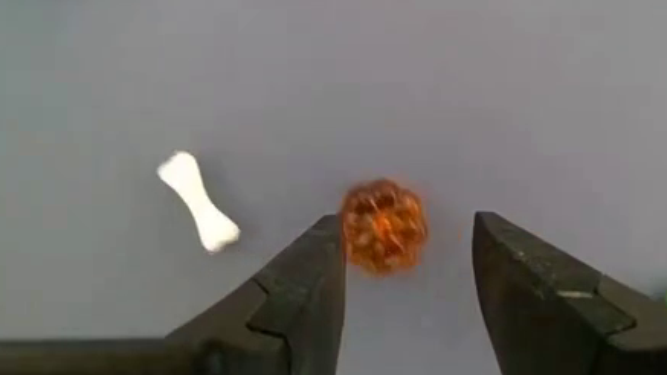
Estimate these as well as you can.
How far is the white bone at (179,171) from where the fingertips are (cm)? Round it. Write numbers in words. Six centimetres
